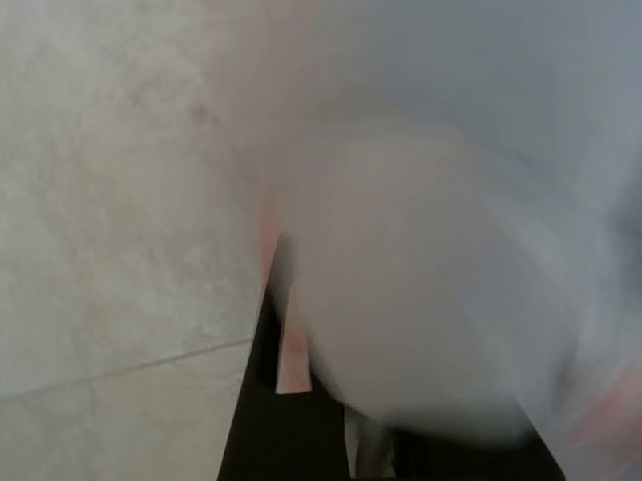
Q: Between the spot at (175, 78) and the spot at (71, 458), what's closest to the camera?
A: The spot at (175, 78), by the look of it.
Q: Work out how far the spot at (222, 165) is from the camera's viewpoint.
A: Maybe 35 centimetres.
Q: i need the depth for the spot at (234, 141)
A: The depth is 35 centimetres.
